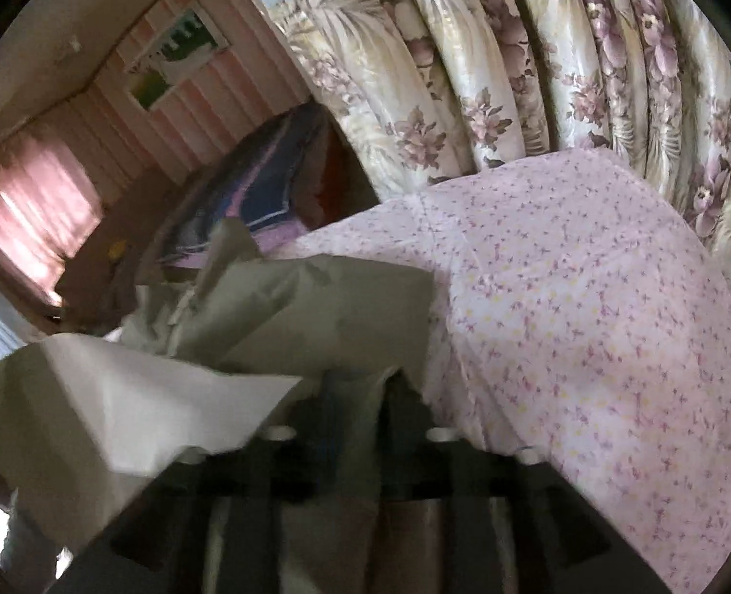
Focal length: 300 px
* **depth of the jacket at (319, 306):** 0.197 m
* **point (471, 412)-point (479, 235) closer to camera:** point (471, 412)
* **3D distance between the table at (575, 320) and the jacket at (319, 306):** 0.160 m
* **real distance point (554, 80) to point (471, 412):** 0.312 m
* **point (601, 207)–point (479, 235) distance:** 0.106 m
